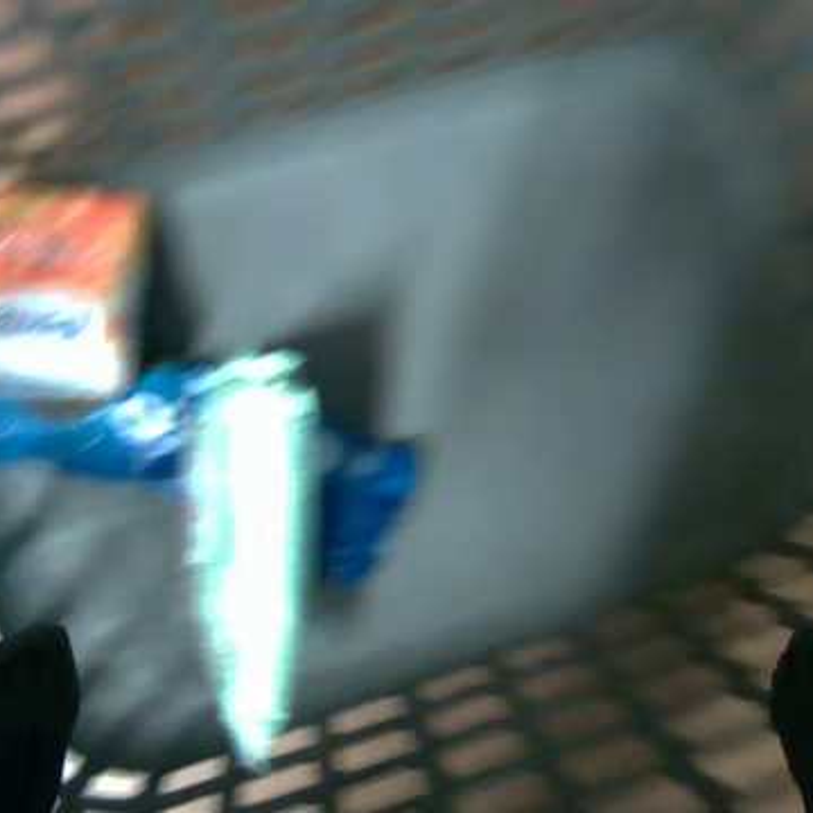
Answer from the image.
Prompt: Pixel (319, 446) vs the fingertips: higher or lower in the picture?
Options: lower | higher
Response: higher

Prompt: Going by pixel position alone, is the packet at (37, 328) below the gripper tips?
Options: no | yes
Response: no

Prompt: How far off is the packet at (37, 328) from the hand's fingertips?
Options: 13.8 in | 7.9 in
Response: 7.9 in

